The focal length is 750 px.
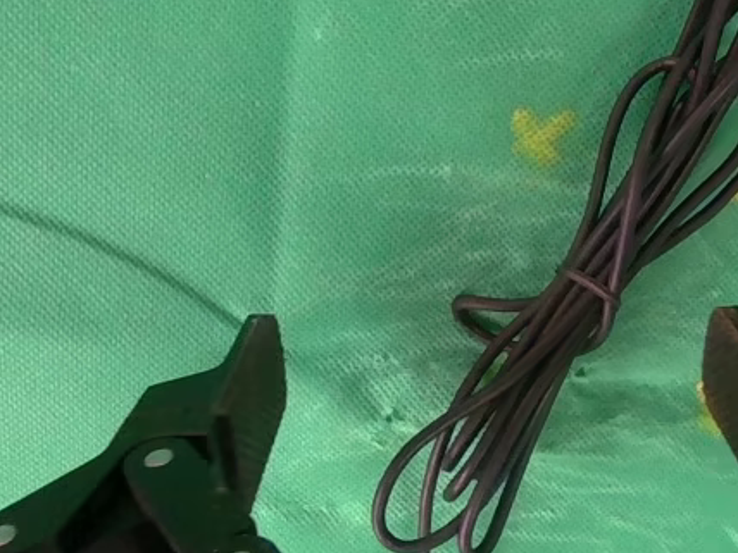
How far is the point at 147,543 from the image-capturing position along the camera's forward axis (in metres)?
0.10

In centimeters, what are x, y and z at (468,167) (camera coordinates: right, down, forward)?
(2.3, -2.5, 17.1)

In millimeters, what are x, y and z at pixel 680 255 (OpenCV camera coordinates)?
(75, -5, 175)

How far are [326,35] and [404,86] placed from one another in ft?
0.06

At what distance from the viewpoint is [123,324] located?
0.585ft

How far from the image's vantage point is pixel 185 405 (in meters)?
0.12

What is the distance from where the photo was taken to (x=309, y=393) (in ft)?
0.60

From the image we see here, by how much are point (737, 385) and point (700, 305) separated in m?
0.05

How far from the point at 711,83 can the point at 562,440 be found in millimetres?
92

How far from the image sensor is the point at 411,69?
0.17 metres

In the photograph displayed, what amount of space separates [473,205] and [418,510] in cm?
7.9

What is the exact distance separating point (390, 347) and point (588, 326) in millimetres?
48

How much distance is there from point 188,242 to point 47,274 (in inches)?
1.26

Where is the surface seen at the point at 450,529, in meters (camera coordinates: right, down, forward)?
(0.019, 0.057, 0.167)

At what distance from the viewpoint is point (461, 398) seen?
168 mm

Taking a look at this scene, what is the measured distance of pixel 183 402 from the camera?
0.12 meters

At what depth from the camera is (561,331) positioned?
0.16 m

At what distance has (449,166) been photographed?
17.0cm
